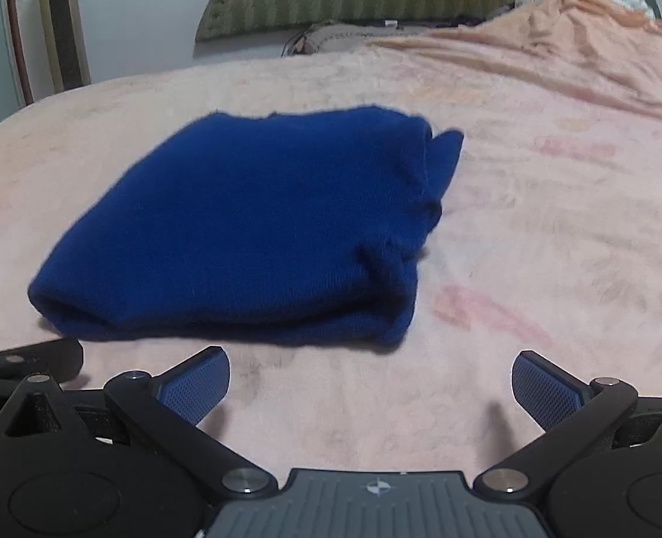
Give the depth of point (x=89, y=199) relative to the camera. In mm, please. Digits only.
327

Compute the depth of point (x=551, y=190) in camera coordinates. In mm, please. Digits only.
271

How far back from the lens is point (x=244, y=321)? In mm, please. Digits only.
181

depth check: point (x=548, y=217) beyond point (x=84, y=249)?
yes

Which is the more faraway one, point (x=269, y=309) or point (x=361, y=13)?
point (x=361, y=13)

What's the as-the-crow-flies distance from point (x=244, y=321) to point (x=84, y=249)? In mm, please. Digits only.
103

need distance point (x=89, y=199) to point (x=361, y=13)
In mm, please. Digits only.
1366

